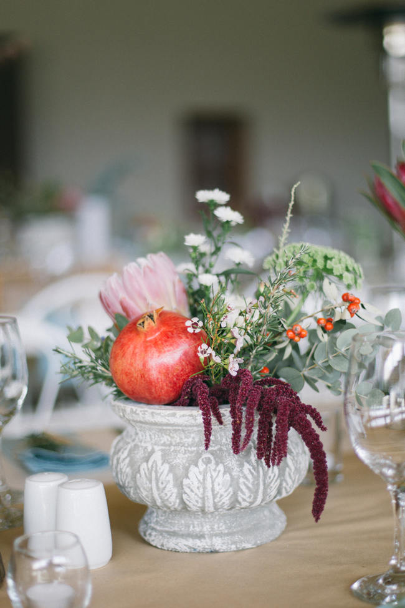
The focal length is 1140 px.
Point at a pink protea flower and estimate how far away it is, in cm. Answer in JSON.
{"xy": [144, 288], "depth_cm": 109.8}
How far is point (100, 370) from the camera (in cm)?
111.4
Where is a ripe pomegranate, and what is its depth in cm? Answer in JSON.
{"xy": [156, 357], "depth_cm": 101.8}
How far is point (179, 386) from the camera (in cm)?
102.7
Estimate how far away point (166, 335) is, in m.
1.03
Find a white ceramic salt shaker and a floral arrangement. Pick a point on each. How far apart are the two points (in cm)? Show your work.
White ceramic salt shaker: at (86, 517), depth ≈ 100.8 cm
Floral arrangement: at (233, 333), depth ≈ 101.1 cm
Gap across the image ≈ 20.7 cm
Depth gap = 101.1 - 100.8 = 0.3 cm
Straight-line distance = √(gap across the image² + depth gap²) = √(20.7² + 0.3²) = 20.7 cm
